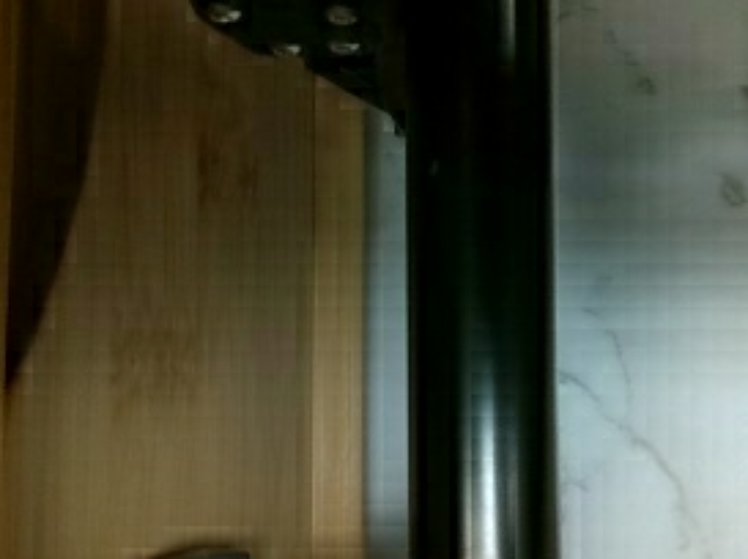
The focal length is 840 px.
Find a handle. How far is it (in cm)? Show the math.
Position in the image: (480, 335)
Endpoints: (410, 307), (553, 305)
Size in pixels = √((553 - 410)² + (307 - 305)²) = 143 px
Physical size ≈ 2.0 cm
Depth = focal length × physical size / size in pixels = 840 × 2.0 / 143 = 11.7 cm
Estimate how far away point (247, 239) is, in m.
0.159
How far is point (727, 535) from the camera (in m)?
0.191
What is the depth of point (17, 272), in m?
0.093
